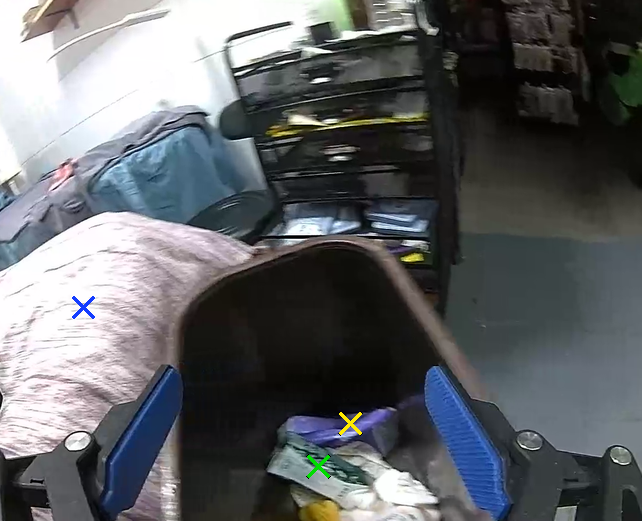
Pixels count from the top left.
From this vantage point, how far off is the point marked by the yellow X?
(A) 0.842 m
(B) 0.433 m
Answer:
B
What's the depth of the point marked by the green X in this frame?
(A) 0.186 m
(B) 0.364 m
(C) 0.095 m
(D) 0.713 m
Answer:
B
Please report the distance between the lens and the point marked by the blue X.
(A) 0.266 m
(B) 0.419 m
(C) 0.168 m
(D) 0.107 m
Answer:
A
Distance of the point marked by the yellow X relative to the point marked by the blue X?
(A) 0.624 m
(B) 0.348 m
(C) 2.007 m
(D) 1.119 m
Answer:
B
